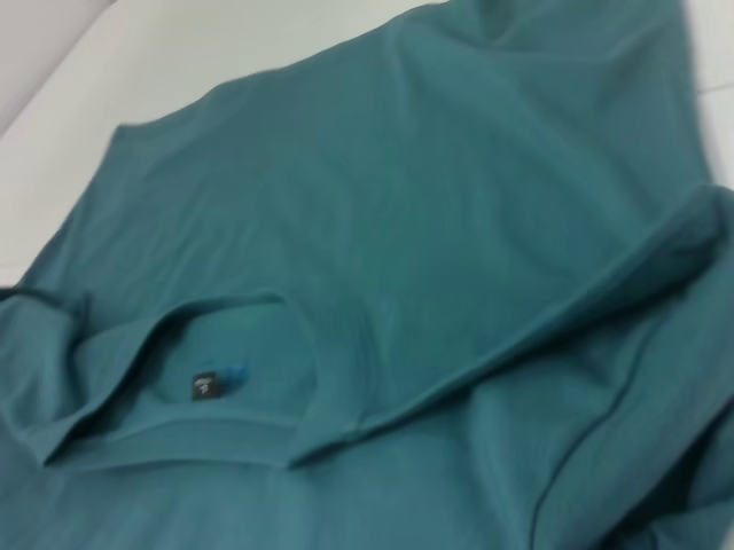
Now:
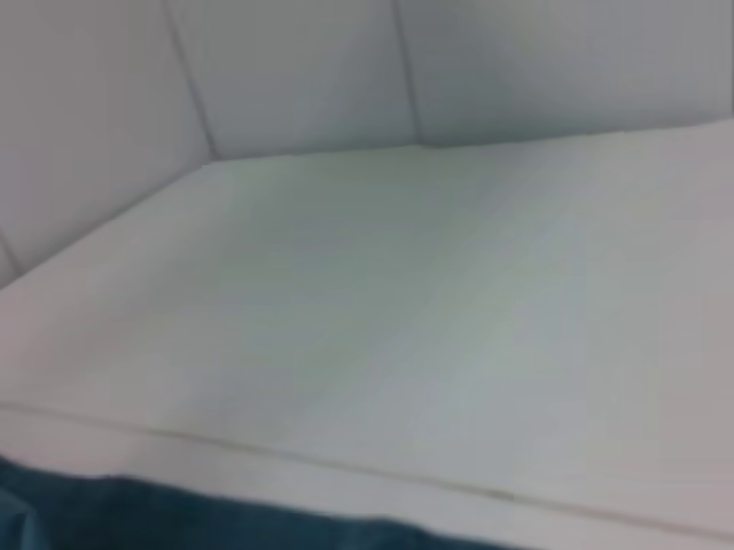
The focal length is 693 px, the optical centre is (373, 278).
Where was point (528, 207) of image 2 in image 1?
out of view
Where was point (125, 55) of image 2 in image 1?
out of view
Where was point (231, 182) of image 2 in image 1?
[133, 16]
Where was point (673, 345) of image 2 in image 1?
out of view
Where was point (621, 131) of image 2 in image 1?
out of view
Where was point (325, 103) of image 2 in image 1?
out of view
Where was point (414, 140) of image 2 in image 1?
out of view
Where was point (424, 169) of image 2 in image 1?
out of view
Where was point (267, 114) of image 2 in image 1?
out of view
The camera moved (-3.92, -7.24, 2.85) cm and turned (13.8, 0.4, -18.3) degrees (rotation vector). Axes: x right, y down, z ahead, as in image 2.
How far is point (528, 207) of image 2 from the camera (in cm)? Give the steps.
Match in image 1: out of view, so can't triangulate
Depth ≈ 69.9 cm
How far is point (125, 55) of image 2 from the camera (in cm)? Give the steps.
Match in image 1: out of view, so can't triangulate
Depth ≈ 100.5 cm
